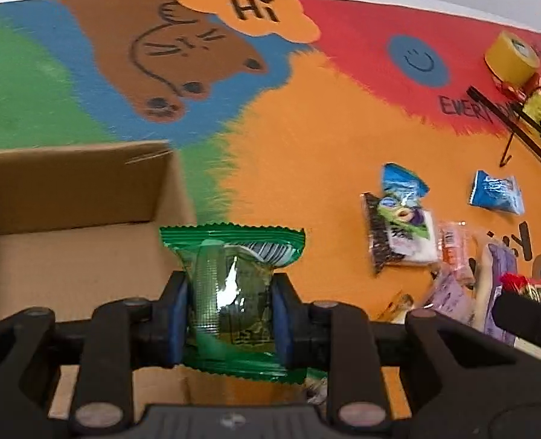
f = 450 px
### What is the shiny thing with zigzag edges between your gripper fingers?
A green wrapped packet

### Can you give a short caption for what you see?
Robot gripper with a packet beside an open box

### 0.2 m: is the green snack packet @ (232, 287) farther than that from the camera? Reply YES or NO.
NO

### which is deeper the mat @ (326, 134) or the yellow tape roll @ (512, 55)
the yellow tape roll

### From the camera, how far is the point at (23, 371)?
0.069 m

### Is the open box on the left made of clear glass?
No, the open box on the left is brown and looks like cardboard.

### What's the straight distance from the green snack packet @ (232, 287) over to the mat @ (326, 134)?
0.315 m

